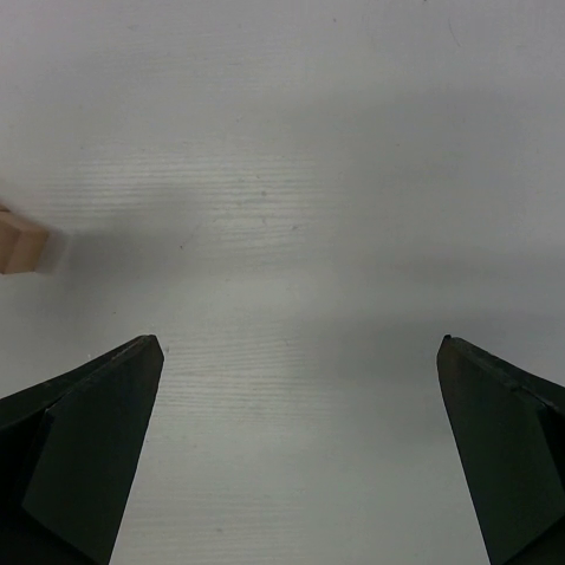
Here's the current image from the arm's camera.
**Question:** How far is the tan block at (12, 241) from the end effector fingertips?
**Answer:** 8.5 in

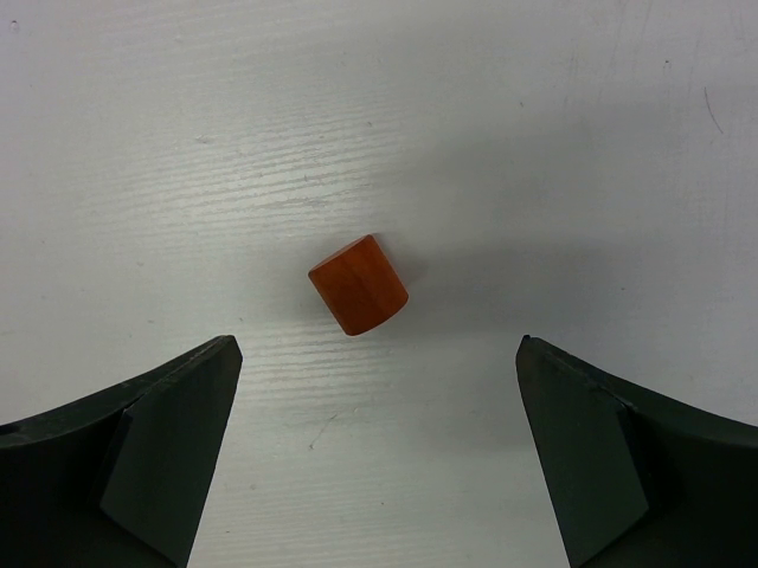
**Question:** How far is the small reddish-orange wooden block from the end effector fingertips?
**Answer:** 1.2 in

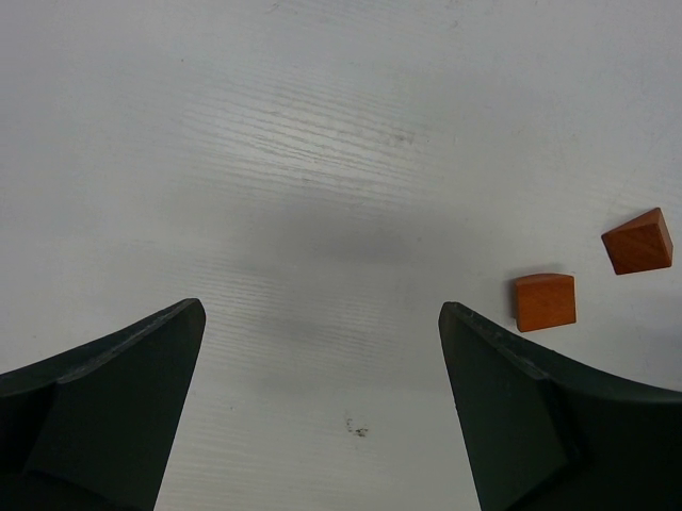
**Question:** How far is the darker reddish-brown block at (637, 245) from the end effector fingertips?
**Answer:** 8.4 in

